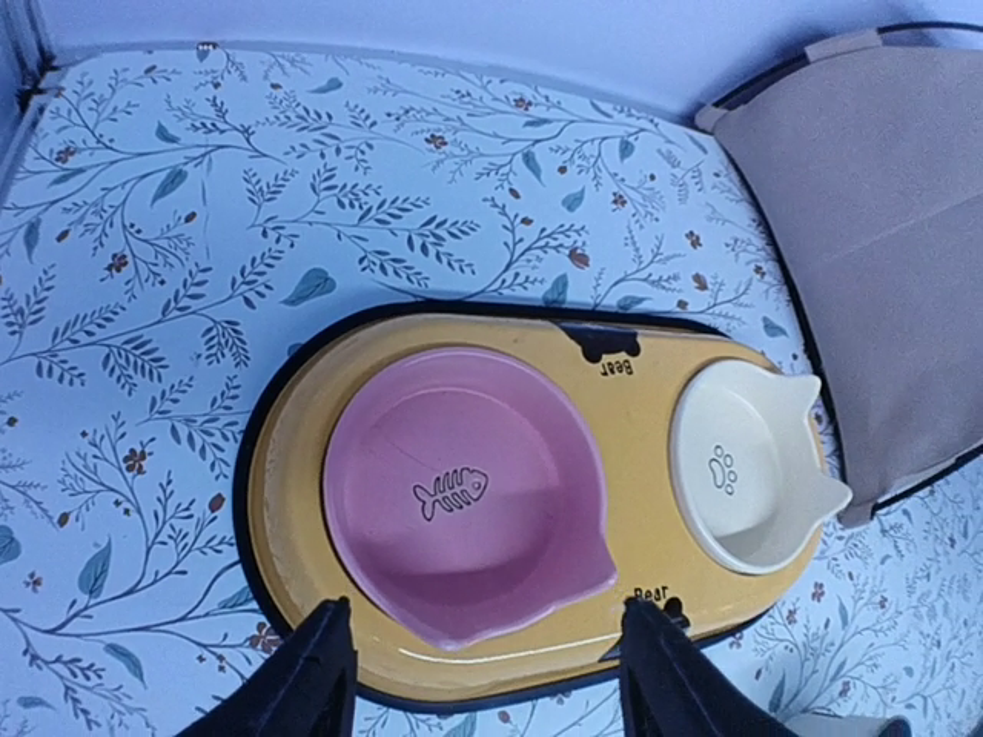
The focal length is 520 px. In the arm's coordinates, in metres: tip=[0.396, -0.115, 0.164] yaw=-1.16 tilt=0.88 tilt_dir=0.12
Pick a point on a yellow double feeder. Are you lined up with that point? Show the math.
Yellow double feeder: pixel (460, 507)
Spot straight below the gripper: (397, 592)
Gap right in the image ≈ 0.033 m
Gap up in the image ≈ 0.040 m
Image right, in the arm's axes = (cos(yaw), sin(yaw)) = (cos(-1.16), sin(-1.16)) = (0.399, -0.917)
Image up, in the arm's axes = (-sin(yaw), cos(yaw)) = (0.917, 0.399)
Move = gap right * image right + gap up * image up = 0.033 * (0.399, -0.917) + 0.040 * (0.917, 0.399) = (0.050, -0.014) m
Target = tip + move = (0.396, -0.115) + (0.050, -0.014) = (0.446, -0.129) m
Distance to move = sqrt(0.050^2 + (-0.014)^2) = 0.052 m
Lined up (within 0.02 m)? 0.052 >= 0.02, so no
